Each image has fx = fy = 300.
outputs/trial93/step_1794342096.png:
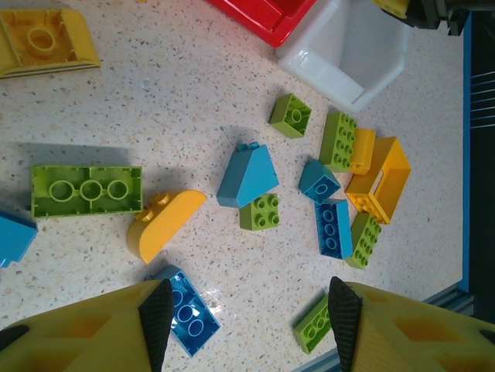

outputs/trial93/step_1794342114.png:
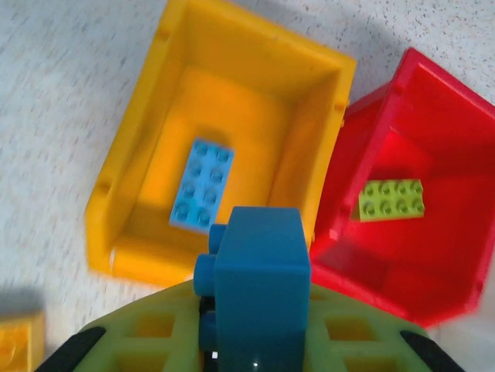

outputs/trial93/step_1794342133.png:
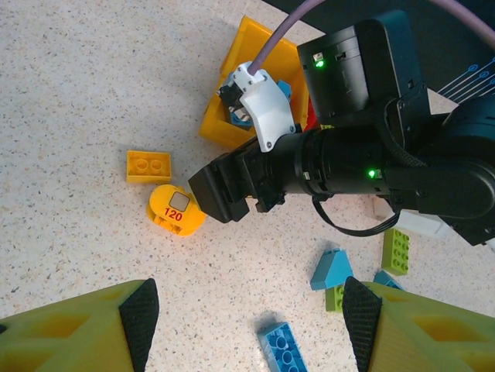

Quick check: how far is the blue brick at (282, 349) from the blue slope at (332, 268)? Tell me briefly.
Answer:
About 4.5 inches.
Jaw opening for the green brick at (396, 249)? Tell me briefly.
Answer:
About 1.5 inches across.
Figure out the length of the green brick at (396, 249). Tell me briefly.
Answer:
Around 2.7 inches long.
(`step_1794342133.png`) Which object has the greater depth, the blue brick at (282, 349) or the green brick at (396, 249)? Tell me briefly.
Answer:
My answer is the green brick.
